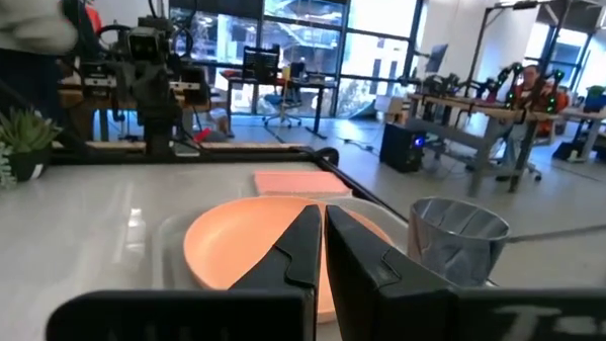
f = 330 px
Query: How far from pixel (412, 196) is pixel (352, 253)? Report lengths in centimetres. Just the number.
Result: 283.2
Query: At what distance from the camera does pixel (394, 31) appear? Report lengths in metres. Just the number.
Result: 4.870
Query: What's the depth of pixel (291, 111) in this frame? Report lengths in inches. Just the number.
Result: 173.4
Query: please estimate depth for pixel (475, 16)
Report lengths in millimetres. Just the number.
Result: 4337
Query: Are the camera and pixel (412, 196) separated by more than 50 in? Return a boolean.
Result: True
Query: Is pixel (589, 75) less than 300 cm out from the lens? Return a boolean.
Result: False
